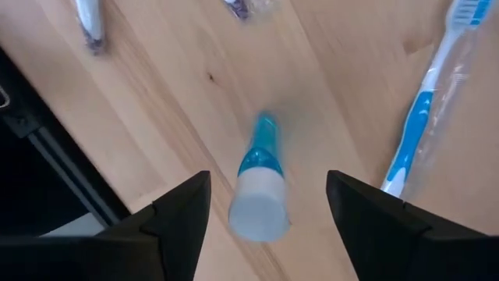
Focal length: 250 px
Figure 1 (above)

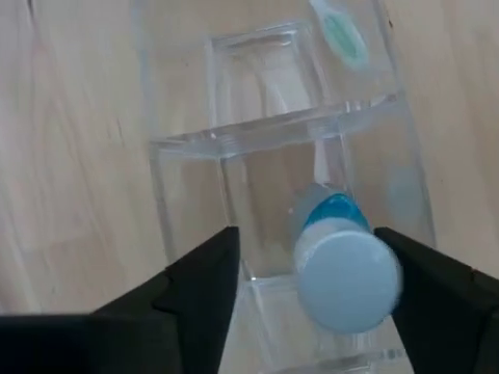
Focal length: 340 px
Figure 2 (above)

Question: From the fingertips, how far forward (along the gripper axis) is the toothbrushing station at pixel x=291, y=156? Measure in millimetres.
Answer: Still 66 millimetres.

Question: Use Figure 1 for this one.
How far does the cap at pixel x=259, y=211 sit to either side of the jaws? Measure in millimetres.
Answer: I'd say 6 millimetres to the left.

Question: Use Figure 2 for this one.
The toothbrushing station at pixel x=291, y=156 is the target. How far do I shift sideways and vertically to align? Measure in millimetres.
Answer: Approximately 5 millimetres to the left and 10 millimetres up.

